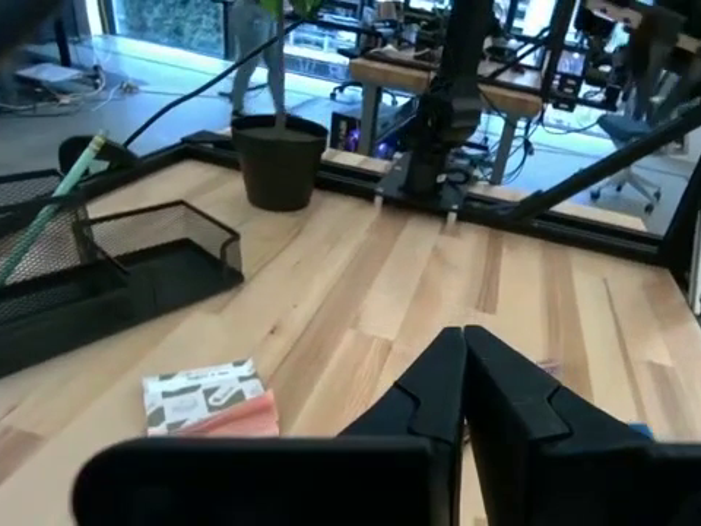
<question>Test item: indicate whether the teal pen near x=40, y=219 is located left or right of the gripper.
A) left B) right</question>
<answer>A)</answer>
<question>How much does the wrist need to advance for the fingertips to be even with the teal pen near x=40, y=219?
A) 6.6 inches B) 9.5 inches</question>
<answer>B)</answer>
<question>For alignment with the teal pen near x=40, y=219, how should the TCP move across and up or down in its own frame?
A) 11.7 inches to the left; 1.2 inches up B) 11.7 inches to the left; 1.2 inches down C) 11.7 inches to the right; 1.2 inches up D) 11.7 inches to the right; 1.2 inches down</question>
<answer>B)</answer>
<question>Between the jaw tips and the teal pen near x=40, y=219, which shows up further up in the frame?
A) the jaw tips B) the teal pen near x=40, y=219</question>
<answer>B)</answer>
